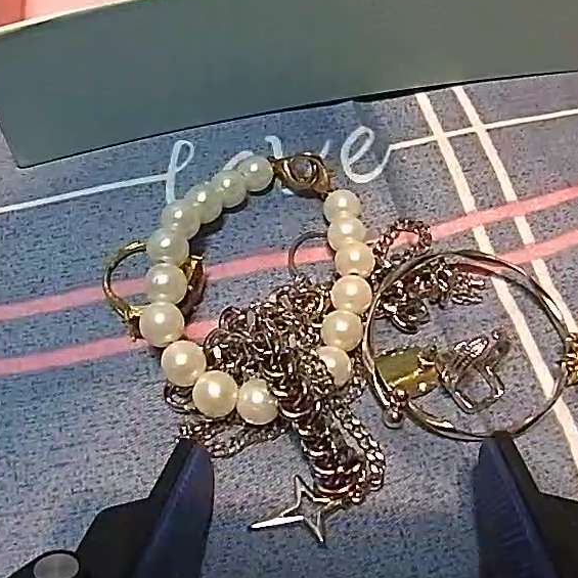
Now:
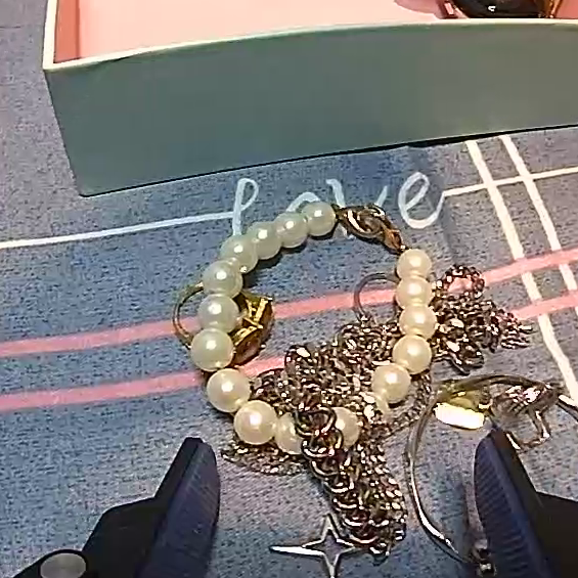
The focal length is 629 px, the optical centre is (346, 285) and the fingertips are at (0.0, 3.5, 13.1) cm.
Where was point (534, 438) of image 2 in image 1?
[488, 396]
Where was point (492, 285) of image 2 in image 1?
[441, 240]
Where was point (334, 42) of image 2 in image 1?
out of view
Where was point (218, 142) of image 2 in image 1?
[155, 104]
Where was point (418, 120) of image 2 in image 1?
[364, 72]
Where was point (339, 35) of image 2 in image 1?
out of view
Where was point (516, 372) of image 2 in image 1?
[468, 329]
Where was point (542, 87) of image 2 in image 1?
[495, 34]
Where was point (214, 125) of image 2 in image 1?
[149, 86]
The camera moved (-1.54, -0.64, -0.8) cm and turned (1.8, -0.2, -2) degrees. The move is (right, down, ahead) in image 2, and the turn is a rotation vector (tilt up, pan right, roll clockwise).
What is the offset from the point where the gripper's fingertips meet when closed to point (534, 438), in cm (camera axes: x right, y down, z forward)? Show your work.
Same point in image 1: (488, 396)
Lens distortion: too large to triangulate
Depth by eye ≈ 15.3 cm
Right of the camera ≈ 4.8 cm
Down from the camera ≈ 3.9 cm
Offset = (right, down, depth) - fingertips = (4.8, 3.9, 15.3) - (0.0, 3.5, 13.1) = (4.8, 0.4, 2.2) cm
Between the fingers? no
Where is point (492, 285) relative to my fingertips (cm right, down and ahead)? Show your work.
Same point in image 1: (441, 240)
Lens distortion: small
Without the rotation = (441, 240) rotated by (-1.8, 0.2, 2) degrees = (444, 263)
Shift in x = 444 - 492 = -48 px
Pixels from centre = 444 - 346 = 98 px
Depth = (focal length × move right - pixels from centre × move ahead) / shift = (629 × (-1.54) - 98 × (-0.8)) / (-48) = (-968.66 - (-78.4)) / (-48) = -890.26 / (-48) = 18.5 cm
Right of the camera = (x - centre x) × depth / focal length = (492 - 346) × 18.5 / 629 = 4.3 cm
Down from the camera = (y - centre y) × depth / focal length = (285 - 285) × 18.5 / 629 = 0.0 cm
Offset = (right, down, depth) - fingertips = (4.3, 0.0, 18.5) - (0.0, 3.5, 13.1) = (4.3, -3.5, 5.4) cm
Between the fingers? no
